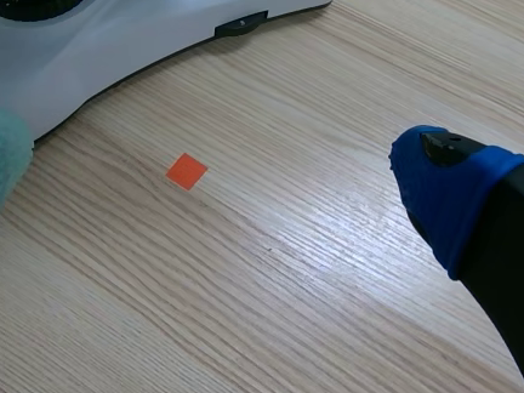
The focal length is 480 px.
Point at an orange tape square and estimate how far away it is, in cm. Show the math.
Pixel: (187, 170)
Endpoints: (178, 183), (195, 159)
Apparent size = sqrt((195 - 178)^2 + (183 - 159)^2) = 29 px
True size ≈ 1.9 cm
Depth = focal length * true size / apparent size = 480 * 1.9 / 29 = 31.4 cm
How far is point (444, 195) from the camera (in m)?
0.096
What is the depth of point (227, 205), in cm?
29.2
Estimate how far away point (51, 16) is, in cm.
25.8
